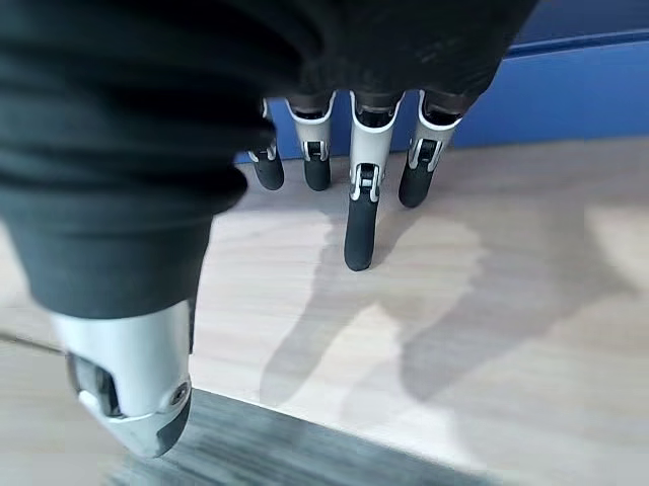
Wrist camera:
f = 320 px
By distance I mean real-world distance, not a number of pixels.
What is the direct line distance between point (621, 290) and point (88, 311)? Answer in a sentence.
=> In the real scene, point (621, 290) and point (88, 311) are separated by 173 mm, point to point.
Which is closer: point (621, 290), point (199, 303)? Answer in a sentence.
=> Looking at point (621, 290) and point (199, 303), what sits nearer the lens is point (621, 290).
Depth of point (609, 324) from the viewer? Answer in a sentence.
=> In this image, the depth of point (609, 324) is roughly 116 mm.
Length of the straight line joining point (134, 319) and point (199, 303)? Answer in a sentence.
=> In the real scene, point (134, 319) and point (199, 303) are separated by 140 mm, point to point.
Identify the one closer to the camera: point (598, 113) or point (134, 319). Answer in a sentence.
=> Of point (598, 113) and point (134, 319), the shallower in depth is point (134, 319).
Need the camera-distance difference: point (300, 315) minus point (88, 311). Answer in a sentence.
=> The camera's distance to point (300, 315) is greater than its distance to point (88, 311) by 103 mm.
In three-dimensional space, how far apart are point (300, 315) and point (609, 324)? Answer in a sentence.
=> The 3D distance between point (300, 315) and point (609, 324) comes to 128 mm.
